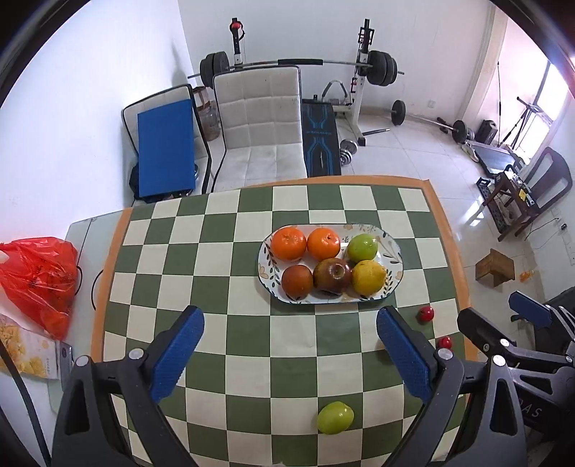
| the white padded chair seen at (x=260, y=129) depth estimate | 98 cm |
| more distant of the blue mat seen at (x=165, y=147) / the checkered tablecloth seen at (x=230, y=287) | the blue mat |
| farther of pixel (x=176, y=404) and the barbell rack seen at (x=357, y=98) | the barbell rack seen at (x=357, y=98) |
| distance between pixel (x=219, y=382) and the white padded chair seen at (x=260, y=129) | 105 cm |
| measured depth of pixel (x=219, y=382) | 32 cm |
